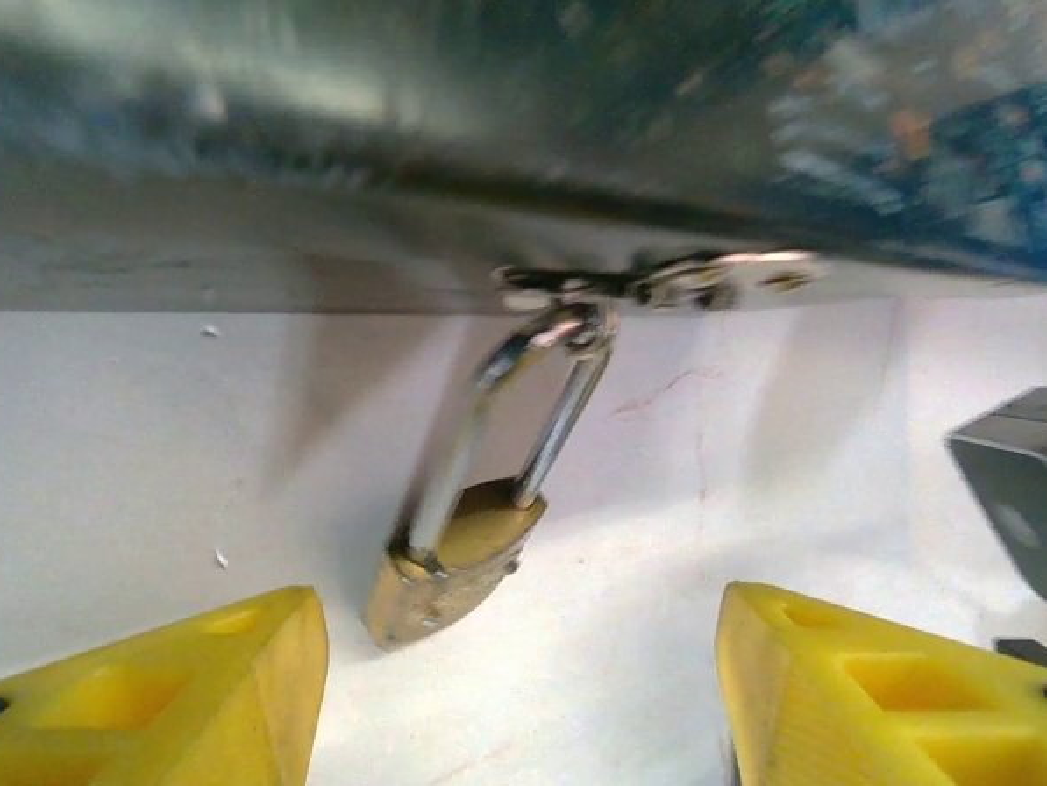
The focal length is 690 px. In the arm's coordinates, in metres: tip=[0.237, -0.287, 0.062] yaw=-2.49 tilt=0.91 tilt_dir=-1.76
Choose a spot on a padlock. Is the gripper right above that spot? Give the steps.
Padlock: at (463, 539)
Spot straight below the gripper: (436, 592)
Gap right in the picture ≈ 0.004 m
Gap up in the picture ≈ 0.008 m
Picture right, in the arm's axes = (cos(yaw), sin(yaw)) = (cos(-2.49), sin(-2.49)) = (-0.795, -0.606)
Picture up, in the arm's axes = (-sin(yaw), cos(yaw)) = (0.606, -0.795)
Move = gap right × picture right + gap up × picture up = 0.004 × (-0.795, -0.606) + 0.008 × (0.606, -0.795) = (0.002, -0.009) m
Goal = tip + move = (0.237, -0.287) + (0.002, -0.009) = (0.239, -0.296) m
Length of the move = √(0.002² + (-0.009)²) = 0.009 m
Lined up (within 0.02 m)? 0.009 < 0.02, so yes
